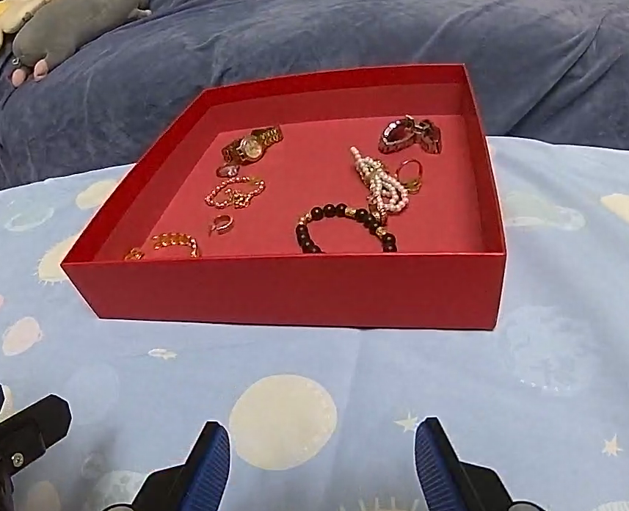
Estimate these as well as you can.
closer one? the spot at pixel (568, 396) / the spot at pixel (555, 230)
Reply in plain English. Going with the spot at pixel (568, 396).
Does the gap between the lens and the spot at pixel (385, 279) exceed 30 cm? no
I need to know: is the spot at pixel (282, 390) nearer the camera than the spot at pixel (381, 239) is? yes
